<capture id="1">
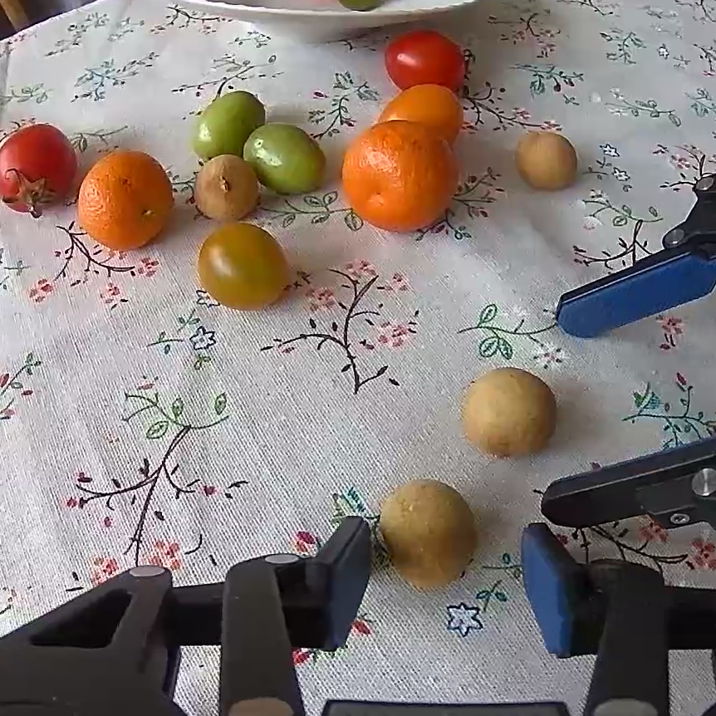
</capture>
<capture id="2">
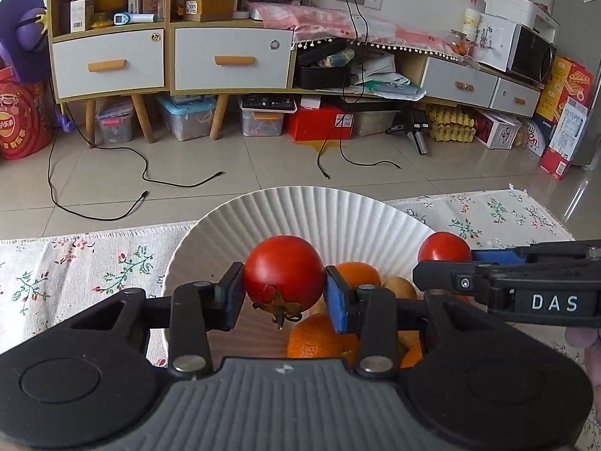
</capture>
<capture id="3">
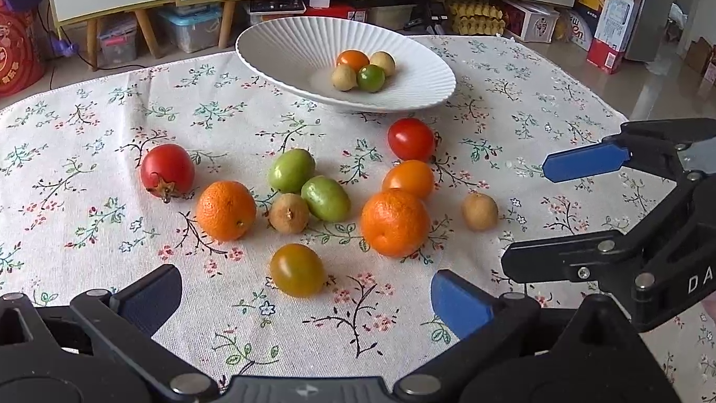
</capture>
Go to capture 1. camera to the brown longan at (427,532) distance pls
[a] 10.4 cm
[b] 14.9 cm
[b] 14.9 cm
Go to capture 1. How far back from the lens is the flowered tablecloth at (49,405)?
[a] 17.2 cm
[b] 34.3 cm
[a] 17.2 cm
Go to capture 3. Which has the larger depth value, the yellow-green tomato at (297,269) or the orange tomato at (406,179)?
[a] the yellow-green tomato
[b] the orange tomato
[b] the orange tomato
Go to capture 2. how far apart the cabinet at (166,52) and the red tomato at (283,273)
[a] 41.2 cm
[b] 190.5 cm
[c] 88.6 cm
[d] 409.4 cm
[c] 88.6 cm
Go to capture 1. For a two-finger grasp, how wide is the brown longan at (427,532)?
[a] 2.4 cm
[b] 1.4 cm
[a] 2.4 cm
